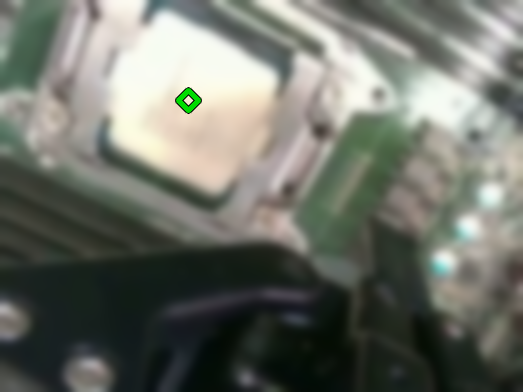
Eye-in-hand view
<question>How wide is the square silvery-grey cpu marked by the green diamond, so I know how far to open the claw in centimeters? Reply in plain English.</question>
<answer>The square silvery-grey cpu marked by the green diamond: about 4.3cm.</answer>
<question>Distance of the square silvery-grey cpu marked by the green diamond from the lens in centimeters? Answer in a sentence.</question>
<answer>Its depth is about 17.7cm.</answer>
